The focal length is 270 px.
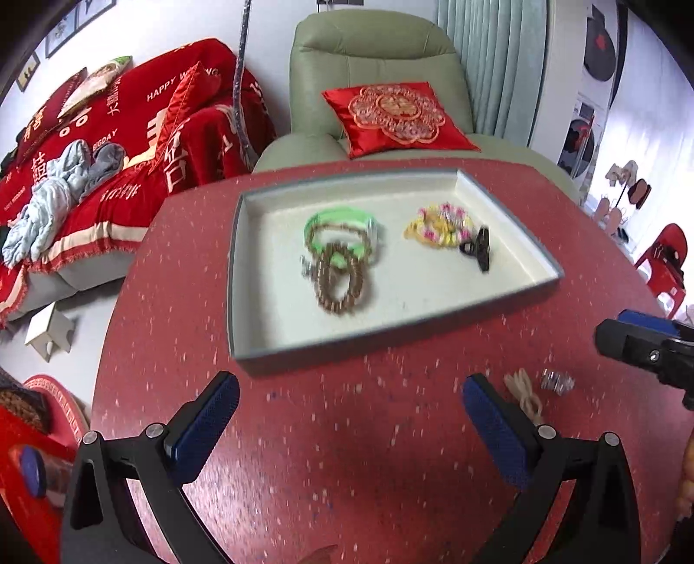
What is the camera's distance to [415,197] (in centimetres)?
32.7

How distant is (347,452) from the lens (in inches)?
5.85

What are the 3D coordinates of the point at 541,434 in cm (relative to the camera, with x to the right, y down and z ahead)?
(6.1, 4.4, 6.1)

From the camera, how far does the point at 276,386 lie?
17.6 cm

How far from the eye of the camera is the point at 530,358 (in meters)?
0.184

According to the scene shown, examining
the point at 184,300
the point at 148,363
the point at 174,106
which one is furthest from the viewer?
the point at 174,106

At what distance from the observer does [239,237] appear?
24.2cm

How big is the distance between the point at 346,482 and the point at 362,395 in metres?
0.061

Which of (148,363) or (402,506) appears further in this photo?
(148,363)

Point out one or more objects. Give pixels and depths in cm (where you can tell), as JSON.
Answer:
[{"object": "red-covered sofa", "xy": [145, 184], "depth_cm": 61.9}, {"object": "beige knotted hair tie", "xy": [525, 393]}, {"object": "beaded bracelet", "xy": [438, 224]}, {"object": "clear crystal clip", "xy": [558, 382]}, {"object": "green bangle", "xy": [343, 221]}, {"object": "red cushion", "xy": [395, 113], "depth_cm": 66.8}]

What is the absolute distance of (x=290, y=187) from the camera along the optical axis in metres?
0.290

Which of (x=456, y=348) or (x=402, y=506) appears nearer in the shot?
(x=402, y=506)

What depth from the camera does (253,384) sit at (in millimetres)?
177

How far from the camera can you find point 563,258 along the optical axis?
10.48 inches

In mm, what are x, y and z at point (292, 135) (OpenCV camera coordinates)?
(-172, -478, 679)

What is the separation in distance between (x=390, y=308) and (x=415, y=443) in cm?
10.7

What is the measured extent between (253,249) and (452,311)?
0.202m

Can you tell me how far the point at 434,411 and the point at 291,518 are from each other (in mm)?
118
